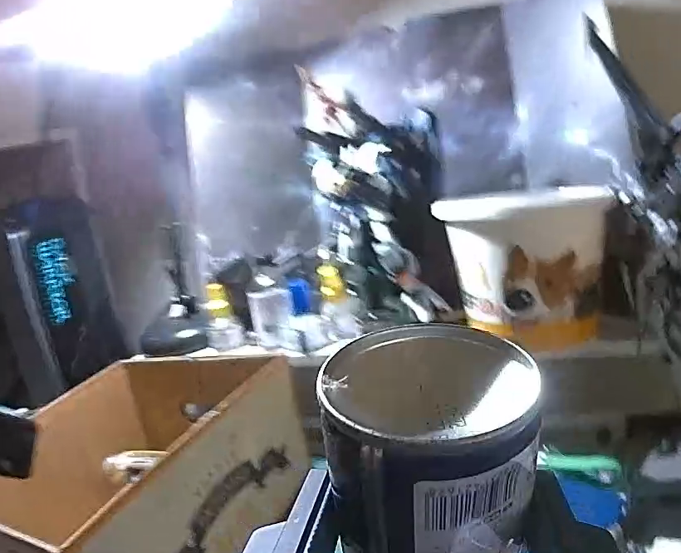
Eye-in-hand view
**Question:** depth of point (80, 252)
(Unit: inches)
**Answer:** 29.7

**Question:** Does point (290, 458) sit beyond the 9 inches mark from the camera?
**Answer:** yes

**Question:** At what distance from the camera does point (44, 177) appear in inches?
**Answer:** 30.8

